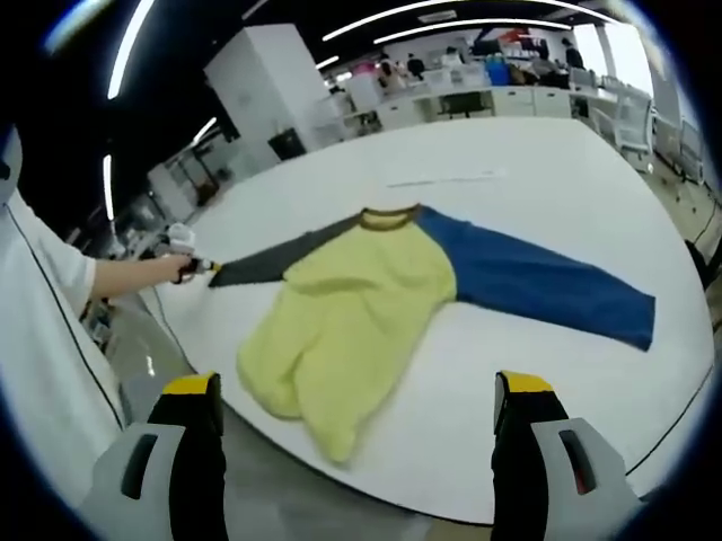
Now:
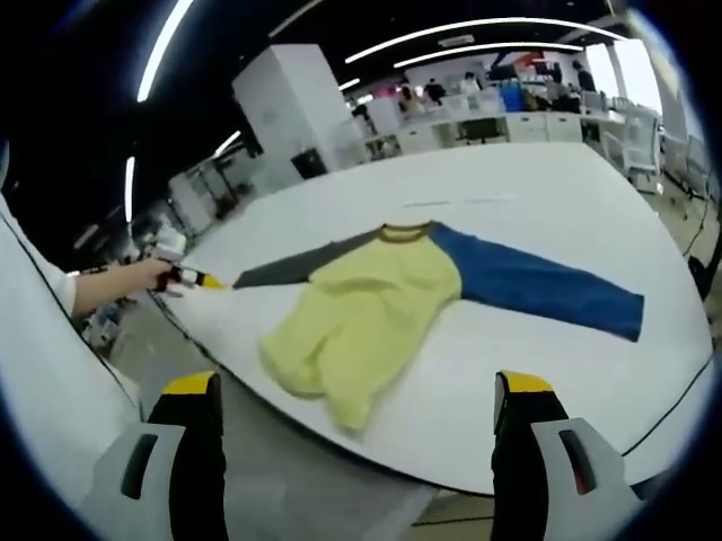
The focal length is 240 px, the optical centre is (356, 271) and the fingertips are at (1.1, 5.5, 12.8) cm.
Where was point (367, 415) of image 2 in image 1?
[353, 442]
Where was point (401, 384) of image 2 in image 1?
[389, 406]
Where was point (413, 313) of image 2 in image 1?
[402, 318]
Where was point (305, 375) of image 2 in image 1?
[281, 396]
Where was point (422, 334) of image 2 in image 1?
[413, 344]
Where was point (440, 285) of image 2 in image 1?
[431, 283]
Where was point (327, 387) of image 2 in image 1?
[305, 410]
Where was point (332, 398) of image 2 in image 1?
[311, 423]
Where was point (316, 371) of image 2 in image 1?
[293, 391]
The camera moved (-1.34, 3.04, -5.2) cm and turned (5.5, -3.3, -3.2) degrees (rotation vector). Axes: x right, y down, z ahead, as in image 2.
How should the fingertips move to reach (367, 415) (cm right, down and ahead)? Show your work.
In image 1: (353, 442)
Lens distortion: too large to triangulate
Estimated depth: about 24.5 cm
Right of the camera: about 1.2 cm
Down from the camera: about 16.9 cm
From the fingertips = (right, down, depth) - fingertips = (1.2, 16.9, 24.5) - (1.1, 5.5, 12.8) = (0.1, 11.4, 11.7) cm
Between the fingers? no
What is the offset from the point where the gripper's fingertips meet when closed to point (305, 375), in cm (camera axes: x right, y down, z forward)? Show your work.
In image 1: (281, 396)
Lens distortion: too large to triangulate
Estimated depth: about 30.6 cm
Right of the camera: about -7.2 cm
Down from the camera: about 14.5 cm
From the fingertips = (right, down, depth) - fingertips = (-7.2, 14.5, 30.6) - (1.1, 5.5, 12.8) = (-8.3, 9.0, 17.8) cm
Between the fingers? no
